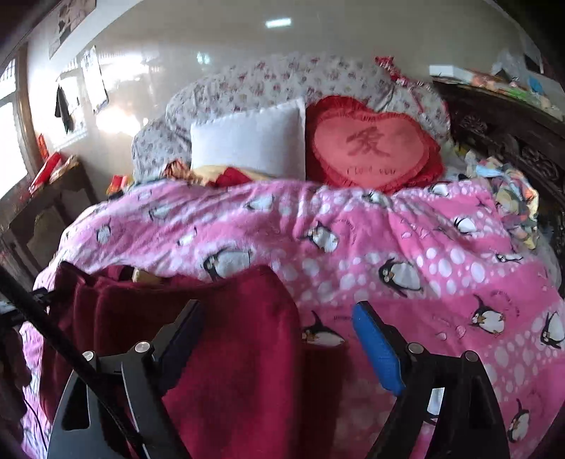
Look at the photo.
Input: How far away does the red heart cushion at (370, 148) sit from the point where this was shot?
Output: about 506 mm
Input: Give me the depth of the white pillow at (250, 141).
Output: about 566 mm
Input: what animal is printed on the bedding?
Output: The bedding has penguins printed on it.
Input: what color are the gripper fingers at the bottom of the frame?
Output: The gripper fingers are black.
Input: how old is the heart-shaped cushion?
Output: Can't tell the cushion's age from a photo.
